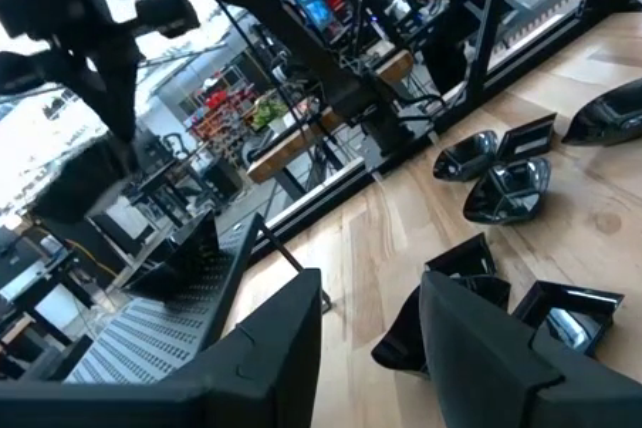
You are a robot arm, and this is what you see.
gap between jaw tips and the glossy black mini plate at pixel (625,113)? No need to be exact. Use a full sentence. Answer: The straight-line distance between the gripper tips and the glossy black mini plate at pixel (625,113) is 0.40 m.
